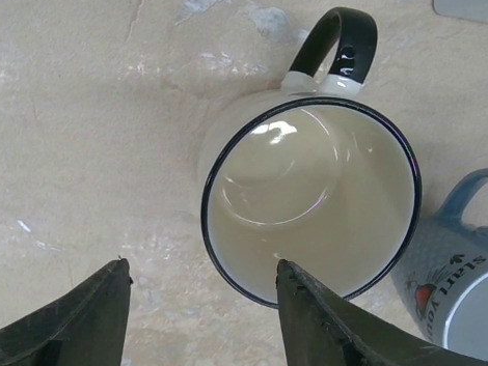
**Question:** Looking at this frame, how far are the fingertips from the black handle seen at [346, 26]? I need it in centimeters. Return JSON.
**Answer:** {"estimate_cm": 11.3}

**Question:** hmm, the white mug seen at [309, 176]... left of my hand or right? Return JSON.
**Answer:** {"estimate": "right"}

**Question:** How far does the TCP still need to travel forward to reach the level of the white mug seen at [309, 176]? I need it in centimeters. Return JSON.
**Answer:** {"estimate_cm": 11.4}

